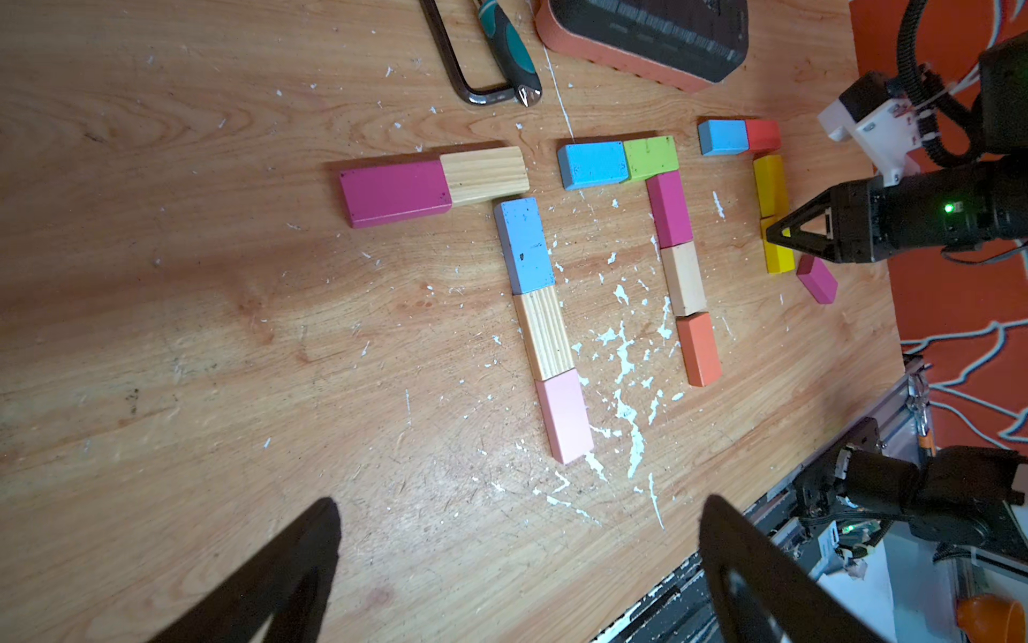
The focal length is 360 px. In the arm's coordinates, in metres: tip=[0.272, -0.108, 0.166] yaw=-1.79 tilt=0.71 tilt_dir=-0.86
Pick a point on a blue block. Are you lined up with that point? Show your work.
Blue block: at (522, 239)
Spot straight below the gripper: (412, 414)
Offset right in the picture ≈ 0.069 m
Offset up in the picture ≈ 0.110 m
Picture right, in the arm's axes = (cos(yaw), sin(yaw)) = (cos(-1.79), sin(-1.79)) = (-0.217, -0.976)
Picture up, in the arm's axes = (-sin(yaw), cos(yaw)) = (0.976, -0.217)
Move = offset right × picture right + offset up × picture up = 0.069 × (-0.217, -0.976) + 0.110 × (0.976, -0.217) = (0.092, -0.091) m
Goal = tip + move = (0.272, -0.108) + (0.092, -0.091) = (0.364, -0.199) m
Distance to move = √(0.092² + (-0.091)²) = 0.129 m
Lined up (within 0.02 m)? 0.129 ≥ 0.02, so no
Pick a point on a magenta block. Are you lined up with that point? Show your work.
Magenta block: at (391, 193)
Spot straight below the gripper: (412, 414)
Offset right in the picture ≈ -0.019 m
Offset up in the picture ≈ 0.125 m
Picture right, in the arm's axes = (cos(yaw), sin(yaw)) = (cos(-1.79), sin(-1.79)) = (-0.217, -0.976)
Picture up, in the arm's axes = (-sin(yaw), cos(yaw)) = (0.976, -0.217)
Move = offset right × picture right + offset up × picture up = -0.019 × (-0.217, -0.976) + 0.125 × (0.976, -0.217) = (0.126, -0.009) m
Goal = tip + move = (0.272, -0.108) + (0.126, -0.009) = (0.398, -0.117) m
Distance to move = √(0.126² + (-0.009)²) = 0.126 m
Lined up (within 0.02 m)? 0.126 ≥ 0.02, so no
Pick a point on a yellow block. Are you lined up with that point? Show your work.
Yellow block: at (769, 170)
Spot straight below the gripper: (412, 414)
Offset right in the picture ≈ 0.368 m
Offset up in the picture ≈ 0.216 m
Picture right, in the arm's axes = (cos(yaw), sin(yaw)) = (cos(-1.79), sin(-1.79)) = (-0.217, -0.976)
Picture up, in the arm's axes = (-sin(yaw), cos(yaw)) = (0.976, -0.217)
Move = offset right × picture right + offset up × picture up = 0.368 × (-0.217, -0.976) + 0.216 × (0.976, -0.217) = (0.131, -0.406) m
Goal = tip + move = (0.272, -0.108) + (0.131, -0.406) = (0.403, -0.514) m
Distance to move = √(0.131² + (-0.406)²) = 0.427 m
Lined up (within 0.02 m)? 0.427 ≥ 0.02, so no
